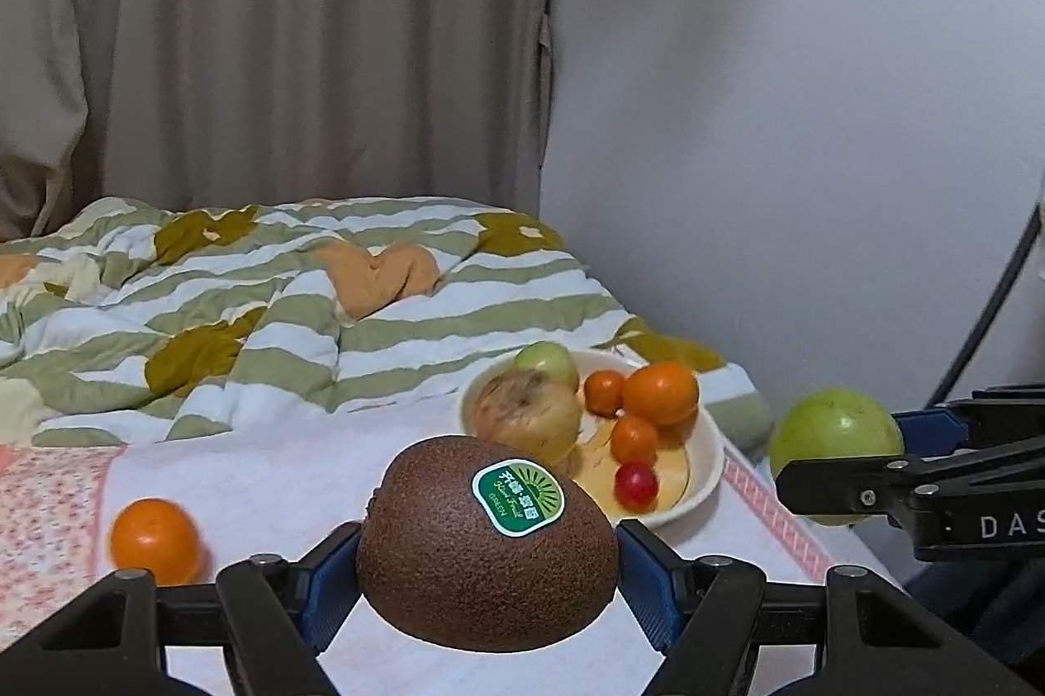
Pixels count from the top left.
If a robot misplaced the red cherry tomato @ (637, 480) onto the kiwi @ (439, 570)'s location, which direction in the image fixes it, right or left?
right
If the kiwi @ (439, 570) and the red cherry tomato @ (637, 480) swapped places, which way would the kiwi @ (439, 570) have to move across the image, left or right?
right
